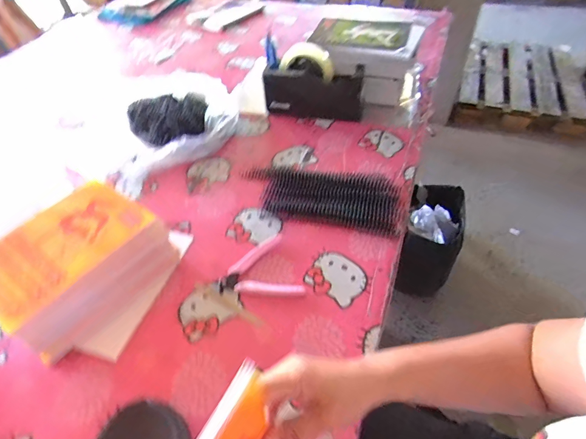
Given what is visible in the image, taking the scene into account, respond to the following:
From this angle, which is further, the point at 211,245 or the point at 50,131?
the point at 50,131

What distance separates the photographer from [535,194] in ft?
4.87

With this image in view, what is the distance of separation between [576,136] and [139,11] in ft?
7.45

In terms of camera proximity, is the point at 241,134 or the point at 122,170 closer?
the point at 122,170

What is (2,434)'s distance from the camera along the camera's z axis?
381 mm

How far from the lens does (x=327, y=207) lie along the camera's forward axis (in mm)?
555

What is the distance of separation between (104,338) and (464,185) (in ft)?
5.13

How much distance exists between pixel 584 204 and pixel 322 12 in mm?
1267

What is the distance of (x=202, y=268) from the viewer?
1.662 ft

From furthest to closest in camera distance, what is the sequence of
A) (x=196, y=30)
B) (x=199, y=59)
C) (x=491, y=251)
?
1. (x=491, y=251)
2. (x=196, y=30)
3. (x=199, y=59)

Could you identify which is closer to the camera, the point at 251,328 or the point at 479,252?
the point at 251,328

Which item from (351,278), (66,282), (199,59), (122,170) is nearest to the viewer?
(66,282)

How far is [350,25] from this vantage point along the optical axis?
74.8cm

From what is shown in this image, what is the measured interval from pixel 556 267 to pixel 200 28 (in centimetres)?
154.5

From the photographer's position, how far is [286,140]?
71.8 centimetres

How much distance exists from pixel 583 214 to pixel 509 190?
11.22 inches

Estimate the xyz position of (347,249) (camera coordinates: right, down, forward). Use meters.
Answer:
(0.080, 0.044, 0.524)

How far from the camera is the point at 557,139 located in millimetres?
2030

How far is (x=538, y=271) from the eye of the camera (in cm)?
140.6

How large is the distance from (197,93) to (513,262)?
53.77 inches

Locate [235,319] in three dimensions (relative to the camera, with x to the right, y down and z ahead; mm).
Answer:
(-73, 128, 458)

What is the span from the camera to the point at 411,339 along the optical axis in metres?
1.31

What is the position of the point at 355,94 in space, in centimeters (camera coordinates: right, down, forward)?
(12.6, -25.2, 71.9)
